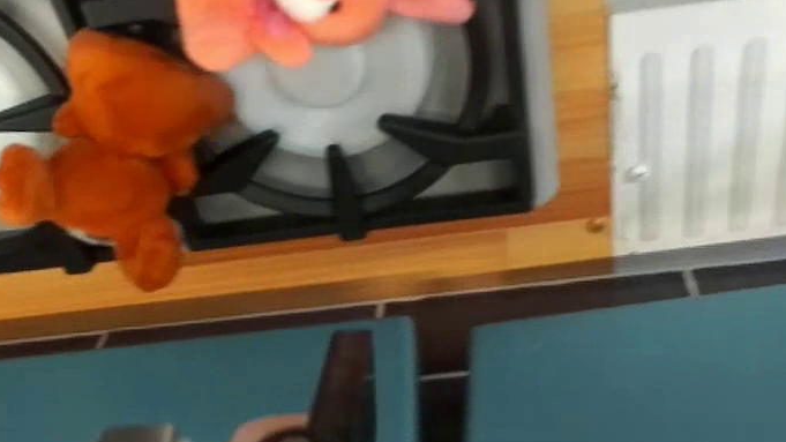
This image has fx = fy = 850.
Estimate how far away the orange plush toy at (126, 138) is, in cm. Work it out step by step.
True span ~ 6.8 cm
Endpoints: (80, 233), (169, 53)
Apparent span = sqrt((169 - 80)**2 + (233 - 53)**2) = 201 px
Distance from the camera = focal length * true span / apparent span = 850 * 6.8 / 201 = 28.8 cm
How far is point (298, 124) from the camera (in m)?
0.298
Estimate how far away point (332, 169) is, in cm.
30.1
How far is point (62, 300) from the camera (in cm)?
37.3
